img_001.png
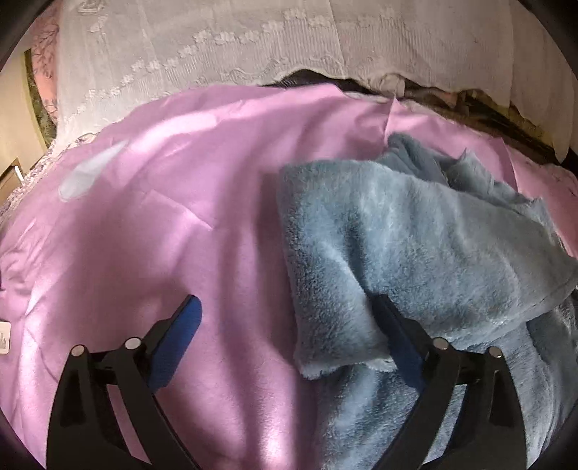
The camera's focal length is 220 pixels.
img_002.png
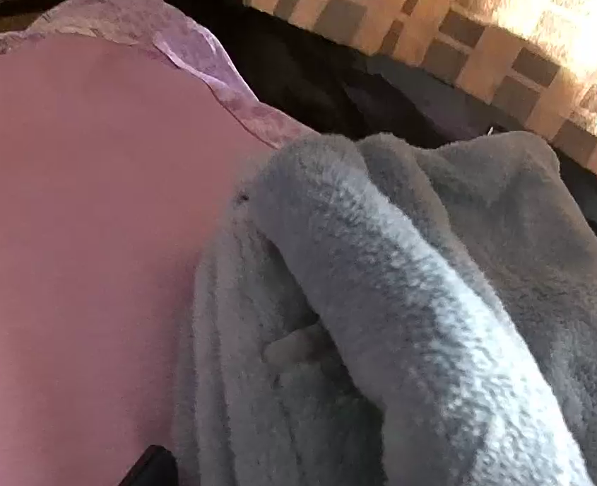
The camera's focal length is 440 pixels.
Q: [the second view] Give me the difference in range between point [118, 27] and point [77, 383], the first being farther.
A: 0.254 meters
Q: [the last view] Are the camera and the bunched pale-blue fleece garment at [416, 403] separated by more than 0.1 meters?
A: No
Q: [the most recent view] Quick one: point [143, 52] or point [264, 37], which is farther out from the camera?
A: Point [264, 37]
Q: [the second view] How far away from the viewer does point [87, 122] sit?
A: 0.242 meters
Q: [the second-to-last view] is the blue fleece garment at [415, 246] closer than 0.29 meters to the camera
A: Yes
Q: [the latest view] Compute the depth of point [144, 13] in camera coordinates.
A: 0.404 meters
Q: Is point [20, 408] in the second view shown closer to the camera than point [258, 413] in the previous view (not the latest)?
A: No
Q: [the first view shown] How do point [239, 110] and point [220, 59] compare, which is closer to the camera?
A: Point [239, 110]
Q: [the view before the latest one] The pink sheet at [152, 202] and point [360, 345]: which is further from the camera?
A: The pink sheet at [152, 202]
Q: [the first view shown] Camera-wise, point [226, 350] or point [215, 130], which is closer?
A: Point [226, 350]
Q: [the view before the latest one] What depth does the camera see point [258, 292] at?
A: 0.128 meters
